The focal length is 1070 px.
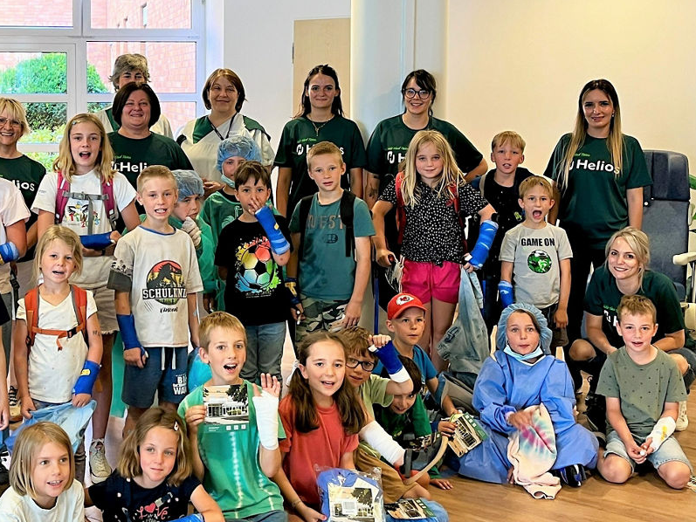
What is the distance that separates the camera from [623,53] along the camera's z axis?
6.93 m

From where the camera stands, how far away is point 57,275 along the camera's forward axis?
3372 mm

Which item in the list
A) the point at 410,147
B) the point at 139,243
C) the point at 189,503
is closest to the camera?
the point at 189,503

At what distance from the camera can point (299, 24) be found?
8414 mm

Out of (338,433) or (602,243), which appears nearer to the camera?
(338,433)

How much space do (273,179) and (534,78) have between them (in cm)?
243

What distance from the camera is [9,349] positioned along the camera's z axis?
4.07 metres

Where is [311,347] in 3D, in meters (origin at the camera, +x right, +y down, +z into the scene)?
(-0.12, 0.28, 3.43)

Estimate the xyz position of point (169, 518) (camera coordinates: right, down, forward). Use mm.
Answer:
(-517, 746, 3048)

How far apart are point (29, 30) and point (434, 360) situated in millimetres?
6369

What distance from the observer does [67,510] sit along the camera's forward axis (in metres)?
2.88

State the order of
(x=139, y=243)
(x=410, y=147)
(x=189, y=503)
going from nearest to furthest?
(x=189, y=503)
(x=139, y=243)
(x=410, y=147)

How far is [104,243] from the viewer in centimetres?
390

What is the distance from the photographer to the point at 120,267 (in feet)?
12.2

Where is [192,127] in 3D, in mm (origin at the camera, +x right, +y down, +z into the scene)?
(-723, -619, 4956)

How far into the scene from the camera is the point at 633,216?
16.7 ft

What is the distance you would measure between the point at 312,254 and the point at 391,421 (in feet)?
2.63

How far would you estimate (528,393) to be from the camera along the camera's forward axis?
168 inches

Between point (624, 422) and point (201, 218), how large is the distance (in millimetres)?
1898

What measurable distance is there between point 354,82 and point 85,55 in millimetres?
5206

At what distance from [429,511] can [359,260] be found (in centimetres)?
112

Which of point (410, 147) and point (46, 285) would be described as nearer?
point (46, 285)

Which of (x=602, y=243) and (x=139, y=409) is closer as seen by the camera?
(x=139, y=409)
